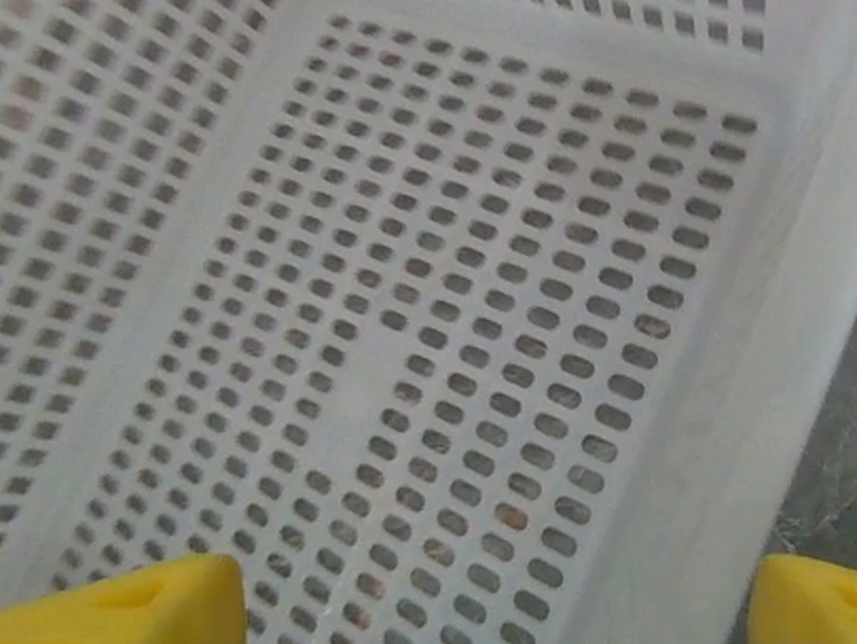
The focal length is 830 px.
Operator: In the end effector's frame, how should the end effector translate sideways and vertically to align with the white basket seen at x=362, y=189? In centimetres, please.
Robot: left 4.7 cm, down 2.6 cm
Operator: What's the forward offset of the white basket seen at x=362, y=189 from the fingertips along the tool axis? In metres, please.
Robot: 0.209 m
